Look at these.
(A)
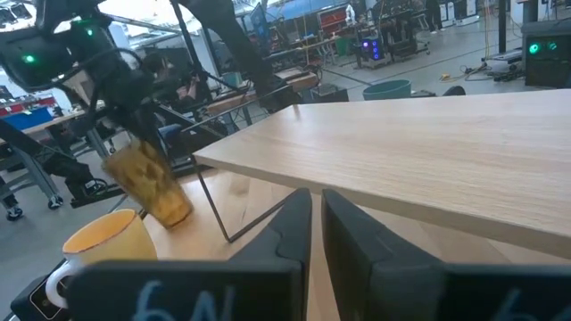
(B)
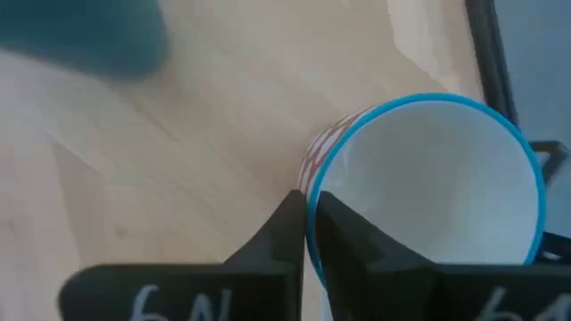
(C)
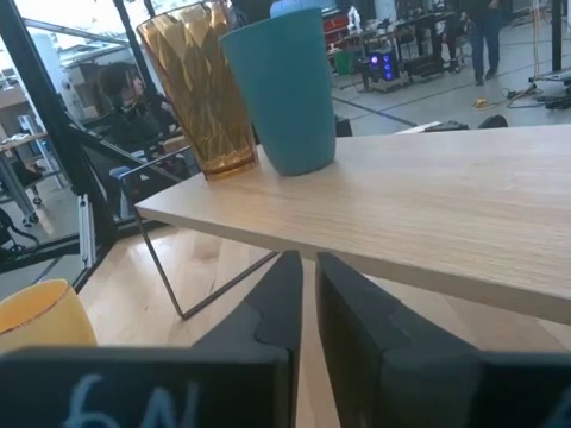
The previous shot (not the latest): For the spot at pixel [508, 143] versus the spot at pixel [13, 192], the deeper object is the spot at pixel [13, 192].
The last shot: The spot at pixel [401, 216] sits 22cm from the camera.
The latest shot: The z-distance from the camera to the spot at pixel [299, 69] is 30cm.
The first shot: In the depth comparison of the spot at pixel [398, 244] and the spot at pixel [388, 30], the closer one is the spot at pixel [398, 244].
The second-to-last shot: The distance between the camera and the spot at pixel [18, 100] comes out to 28cm.
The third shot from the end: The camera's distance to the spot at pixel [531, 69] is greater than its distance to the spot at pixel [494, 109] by 226cm.
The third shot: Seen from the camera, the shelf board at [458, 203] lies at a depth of 21cm.
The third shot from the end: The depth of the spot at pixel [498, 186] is 15cm.
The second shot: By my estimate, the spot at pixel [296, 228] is 7cm from the camera.
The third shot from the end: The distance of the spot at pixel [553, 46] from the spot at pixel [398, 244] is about 326cm.
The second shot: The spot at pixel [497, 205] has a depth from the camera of 11cm.
